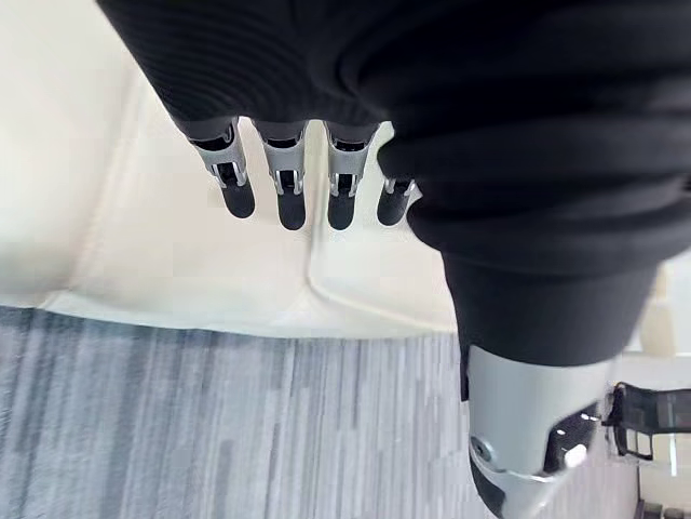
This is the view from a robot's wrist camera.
Which is further into the scene, point (381, 39) or point (197, 397)?
A. point (197, 397) B. point (381, 39)
A. point (197, 397)
Which is further into the scene, point (591, 96) or point (159, 75)?
A. point (159, 75) B. point (591, 96)
A. point (159, 75)
Which is further into the scene, point (579, 233) or point (171, 489)?
A. point (171, 489) B. point (579, 233)
A. point (171, 489)
Tell me the distance from the viewpoint to point (414, 163).
A. 60 millimetres B. 15 millimetres C. 30 millimetres D. 7 millimetres
A. 60 millimetres
How far do you reckon point (579, 233) is from point (414, 163)?
29 millimetres
